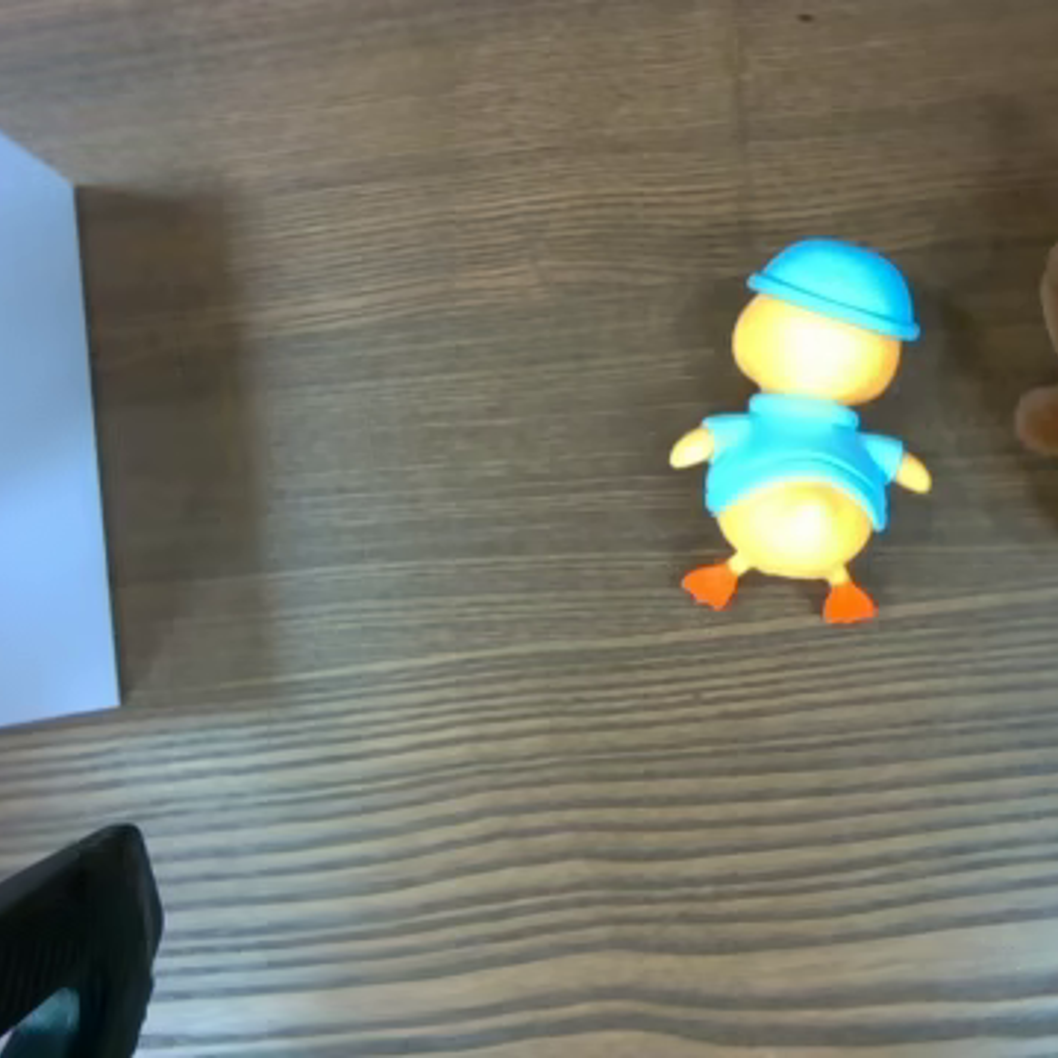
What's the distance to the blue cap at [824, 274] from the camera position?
around 28 cm

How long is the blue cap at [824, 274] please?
around 4 cm

